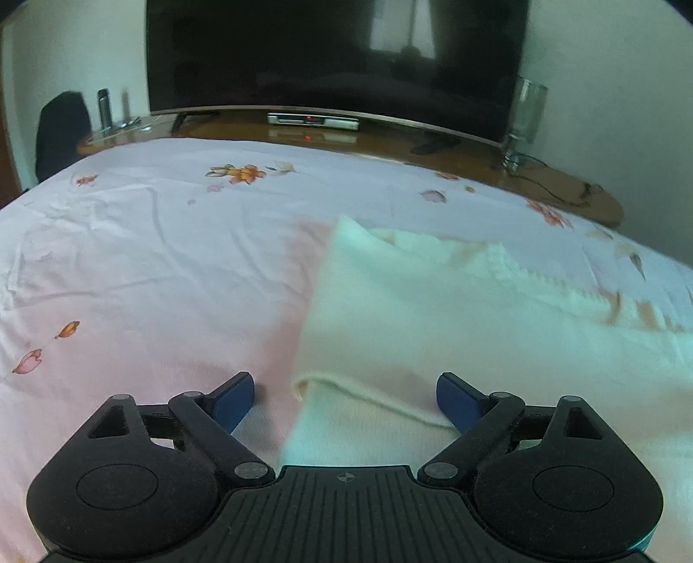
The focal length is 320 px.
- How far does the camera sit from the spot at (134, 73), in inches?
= 40.7
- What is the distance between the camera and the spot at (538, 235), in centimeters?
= 30.9
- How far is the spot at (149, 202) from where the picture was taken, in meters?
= 0.283
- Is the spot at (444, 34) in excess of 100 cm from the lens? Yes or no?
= No
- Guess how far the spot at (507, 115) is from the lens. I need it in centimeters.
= 65.8
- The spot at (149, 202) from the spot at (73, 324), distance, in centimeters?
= 17.2
